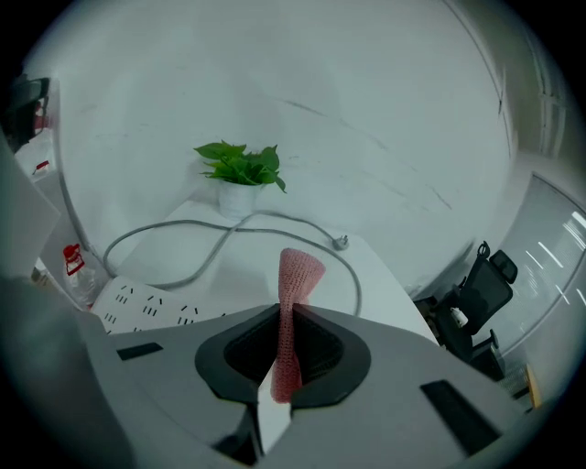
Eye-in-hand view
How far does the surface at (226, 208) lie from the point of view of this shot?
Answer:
312 mm
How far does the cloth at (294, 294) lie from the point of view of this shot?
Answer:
101 mm
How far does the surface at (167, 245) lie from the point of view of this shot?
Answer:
200 mm
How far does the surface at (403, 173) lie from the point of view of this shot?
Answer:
407 mm
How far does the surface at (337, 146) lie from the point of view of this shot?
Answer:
341 mm
